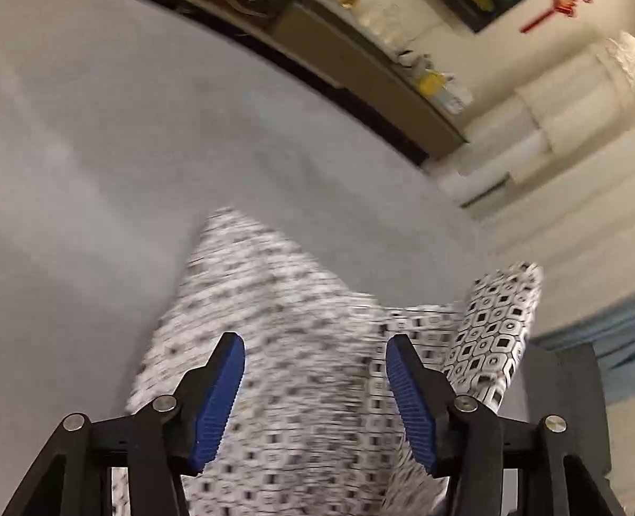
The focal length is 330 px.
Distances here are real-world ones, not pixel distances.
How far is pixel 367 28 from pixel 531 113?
1.11m

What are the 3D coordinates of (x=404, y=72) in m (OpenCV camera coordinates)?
(0.476, -1.006, 1.516)

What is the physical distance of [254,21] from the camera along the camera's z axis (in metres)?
1.24

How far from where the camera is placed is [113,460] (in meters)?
0.06

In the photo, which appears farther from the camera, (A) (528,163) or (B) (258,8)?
(A) (528,163)

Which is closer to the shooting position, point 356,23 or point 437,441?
point 437,441

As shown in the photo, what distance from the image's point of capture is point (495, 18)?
1.27m

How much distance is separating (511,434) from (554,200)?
2151 millimetres

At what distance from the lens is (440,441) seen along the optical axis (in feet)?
0.22

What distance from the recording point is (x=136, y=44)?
299 millimetres

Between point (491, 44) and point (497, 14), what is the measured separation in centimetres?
27.0

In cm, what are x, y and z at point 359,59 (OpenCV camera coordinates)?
(21.2, -98.2, 139.1)

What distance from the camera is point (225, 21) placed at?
1.22m

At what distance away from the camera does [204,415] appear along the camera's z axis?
77 millimetres

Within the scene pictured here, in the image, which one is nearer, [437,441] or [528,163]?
[437,441]

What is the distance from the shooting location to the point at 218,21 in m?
1.22

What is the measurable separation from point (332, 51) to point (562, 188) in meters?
1.58
